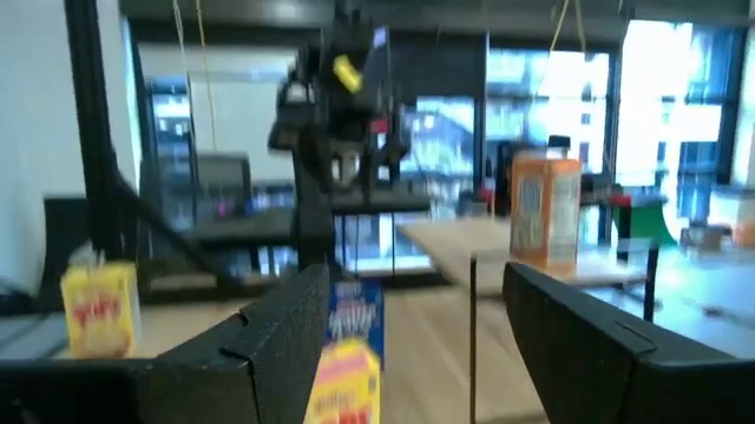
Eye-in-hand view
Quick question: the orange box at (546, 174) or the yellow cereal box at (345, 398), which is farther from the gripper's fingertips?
the orange box
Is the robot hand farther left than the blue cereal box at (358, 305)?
no
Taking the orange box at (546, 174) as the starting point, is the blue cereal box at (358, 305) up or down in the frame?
down
